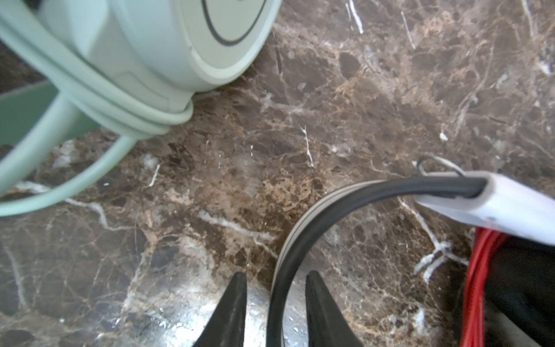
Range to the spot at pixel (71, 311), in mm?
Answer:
102 mm
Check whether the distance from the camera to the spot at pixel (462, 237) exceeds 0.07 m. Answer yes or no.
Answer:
yes
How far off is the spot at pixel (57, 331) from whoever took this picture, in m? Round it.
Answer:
0.10 m
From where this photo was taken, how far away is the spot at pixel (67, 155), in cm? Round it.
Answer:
11 cm
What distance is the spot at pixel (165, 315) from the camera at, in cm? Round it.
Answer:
11 cm
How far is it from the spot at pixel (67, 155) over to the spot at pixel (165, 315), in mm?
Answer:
98 mm
